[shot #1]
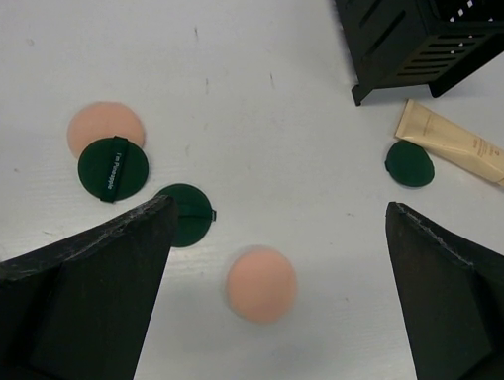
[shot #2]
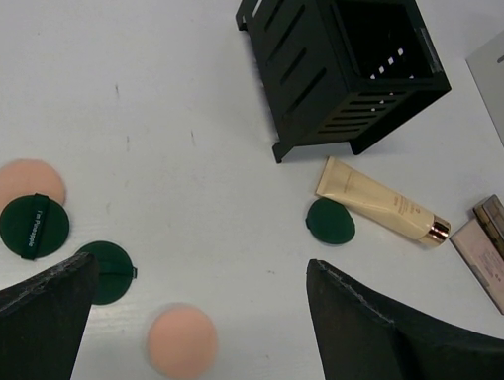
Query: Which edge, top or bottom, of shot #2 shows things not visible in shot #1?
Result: Top
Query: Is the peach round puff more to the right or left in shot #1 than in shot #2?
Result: Right
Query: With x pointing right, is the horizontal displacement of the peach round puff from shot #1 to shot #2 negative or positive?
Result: Negative
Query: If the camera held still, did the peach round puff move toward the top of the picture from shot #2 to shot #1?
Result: Yes
